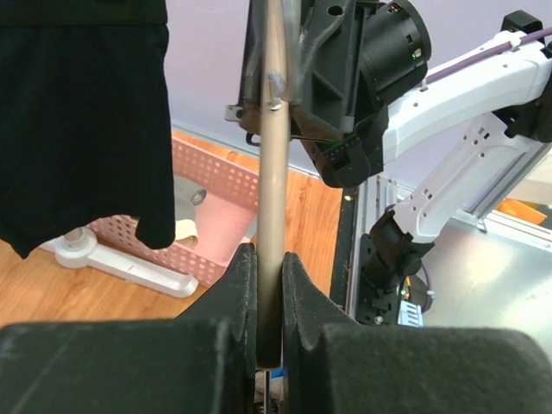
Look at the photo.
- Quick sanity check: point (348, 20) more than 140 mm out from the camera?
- Yes.
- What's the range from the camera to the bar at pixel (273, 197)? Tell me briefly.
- 133 mm or so.
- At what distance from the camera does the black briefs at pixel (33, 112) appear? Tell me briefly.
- Somewhere near 243 mm.
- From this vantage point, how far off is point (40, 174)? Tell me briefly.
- Estimated at 273 mm.
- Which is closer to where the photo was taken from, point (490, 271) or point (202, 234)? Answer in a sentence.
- It looks like point (202, 234) is nearer.
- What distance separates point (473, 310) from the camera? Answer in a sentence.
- It's about 672 mm away.
